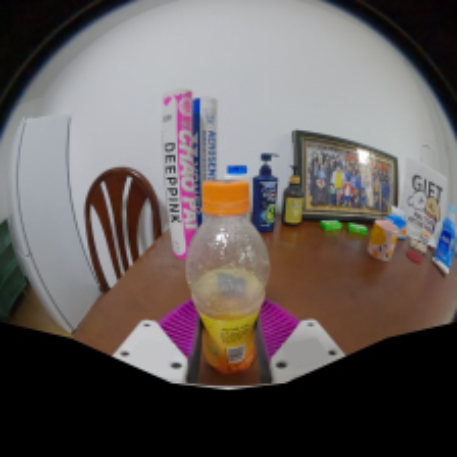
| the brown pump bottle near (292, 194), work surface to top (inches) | 6.9 |
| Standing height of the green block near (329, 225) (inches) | 1.0 |
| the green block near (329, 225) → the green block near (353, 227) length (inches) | 4.2 |
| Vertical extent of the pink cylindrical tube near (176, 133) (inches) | 14.8 |
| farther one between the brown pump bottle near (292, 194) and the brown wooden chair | brown wooden chair |
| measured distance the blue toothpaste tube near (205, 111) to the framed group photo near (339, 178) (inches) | 22.7 |
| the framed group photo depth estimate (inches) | 24.1 |
